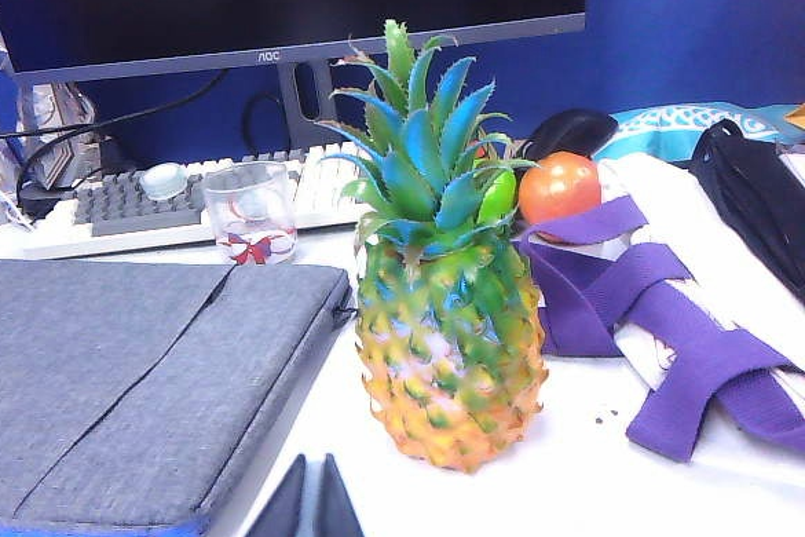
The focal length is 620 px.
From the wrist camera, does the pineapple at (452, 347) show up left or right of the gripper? Right.
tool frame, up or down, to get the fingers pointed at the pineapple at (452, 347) Down.
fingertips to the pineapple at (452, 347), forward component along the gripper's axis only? ~15.8 cm.
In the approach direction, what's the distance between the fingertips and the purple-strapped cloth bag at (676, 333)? ~19.8 cm.
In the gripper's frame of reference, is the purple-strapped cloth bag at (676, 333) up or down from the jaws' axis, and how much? Down: 14.6 cm.
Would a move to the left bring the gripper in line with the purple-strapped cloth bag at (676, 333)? No.
